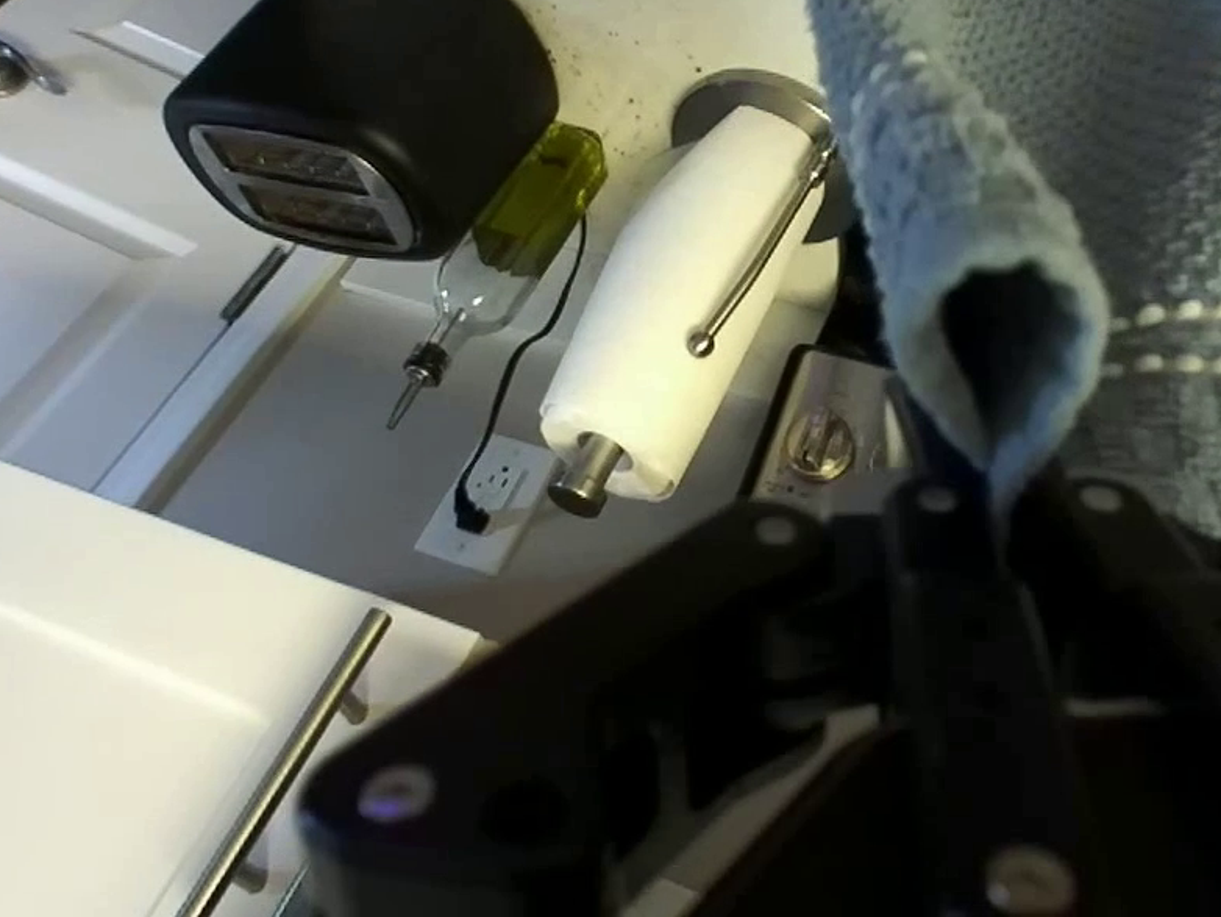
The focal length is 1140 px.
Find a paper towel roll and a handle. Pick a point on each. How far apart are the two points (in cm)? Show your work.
Paper towel roll: pixel (633, 391), depth: about 73.5 cm
Handle: pixel (703, 336), depth: about 75.6 cm
Difference in the image plane: about 5.7 cm
Depth difference = 75.6 - 73.5 = 2.1 cm
Total distance = sqrt(difference in the image plane^2 + depth difference^2) = sqrt(5.7^2 + 2.1^2) = 6.1 cm
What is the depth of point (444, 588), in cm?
91.5
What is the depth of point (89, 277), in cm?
112.5
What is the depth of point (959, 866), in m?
0.070
